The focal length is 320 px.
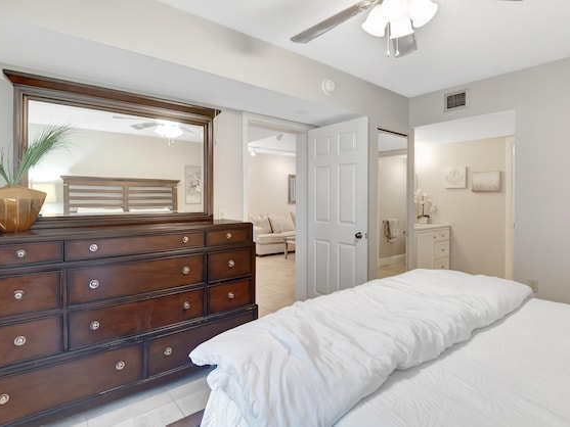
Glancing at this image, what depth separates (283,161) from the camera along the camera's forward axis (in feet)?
26.7

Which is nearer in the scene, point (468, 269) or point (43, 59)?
point (43, 59)

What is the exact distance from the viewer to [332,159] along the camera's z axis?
132 inches

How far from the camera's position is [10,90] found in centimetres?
198

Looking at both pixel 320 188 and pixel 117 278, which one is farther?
pixel 320 188

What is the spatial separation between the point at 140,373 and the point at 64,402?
15.0 inches

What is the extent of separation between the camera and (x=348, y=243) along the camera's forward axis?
3.23 metres

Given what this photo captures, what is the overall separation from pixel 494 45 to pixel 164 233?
2.78m

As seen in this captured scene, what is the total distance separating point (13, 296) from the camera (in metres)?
1.67

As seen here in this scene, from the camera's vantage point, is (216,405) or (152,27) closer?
(216,405)

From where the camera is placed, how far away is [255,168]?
7.64 meters

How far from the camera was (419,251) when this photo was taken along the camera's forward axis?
4.25 meters

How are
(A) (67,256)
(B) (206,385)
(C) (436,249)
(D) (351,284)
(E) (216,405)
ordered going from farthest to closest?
(C) (436,249), (D) (351,284), (B) (206,385), (A) (67,256), (E) (216,405)

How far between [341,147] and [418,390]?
262 cm

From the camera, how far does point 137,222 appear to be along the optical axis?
2.32 metres

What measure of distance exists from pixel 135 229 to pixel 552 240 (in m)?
3.31

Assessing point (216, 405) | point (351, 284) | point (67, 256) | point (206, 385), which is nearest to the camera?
point (216, 405)

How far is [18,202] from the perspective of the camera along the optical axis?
181 cm

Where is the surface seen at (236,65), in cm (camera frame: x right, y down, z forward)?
(-33, -102, 221)

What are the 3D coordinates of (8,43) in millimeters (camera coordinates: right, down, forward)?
(-1447, -895, 1737)

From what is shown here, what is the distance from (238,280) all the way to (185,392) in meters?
0.80

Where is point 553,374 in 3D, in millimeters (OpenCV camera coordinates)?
(899, 540, 1012)

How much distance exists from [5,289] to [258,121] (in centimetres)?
223
